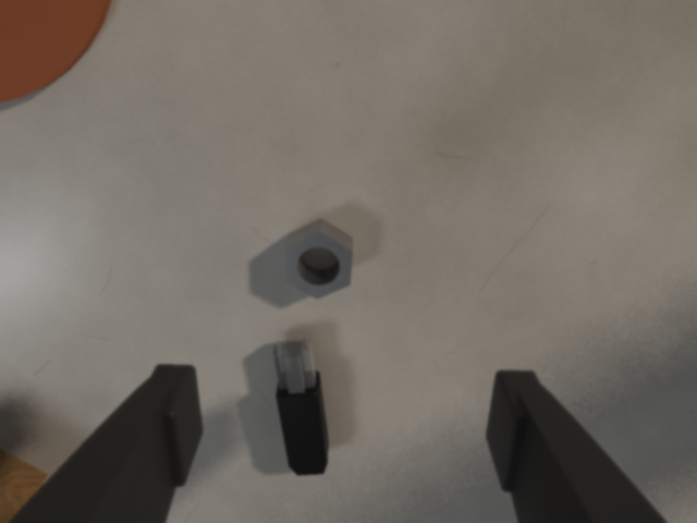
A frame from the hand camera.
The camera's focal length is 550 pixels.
Q1. What's the distance from my viewpoint to the nut at pixel <314, 276>? (Unit: mm)
A1. 168 millimeters

Q2. Find the distance between the plug at pixel <301, 408> and the camera. (Unit: mm)
A2. 182 millimeters

Q3. Depth-wise, the spot at pixel <49, 100> or the spot at pixel <479, 410>: which comes first?
A3. The spot at pixel <49, 100>

Q4. I'm wondering how far the plug at pixel <301, 408> is from the nut at pixel <314, 276>. (Unit: mm)
A4. 46 millimeters

Q5. Checking: how far is the spot at pixel <239, 353> from my camera right now? (Unit: mm)
A5. 187 millimeters

Q6. Camera-to-spot at pixel <58, 17> range? (Unit: mm)
A6. 136 millimeters

Q7. how far away is the spot at pixel <582, 11> from the camera in this shot
(Unit: mm)
A7. 139 millimeters

Q8. Is the spot at pixel <368, 131> farther from the camera than the spot at pixel <536, 292>? Reply YES or NO.
A8. NO

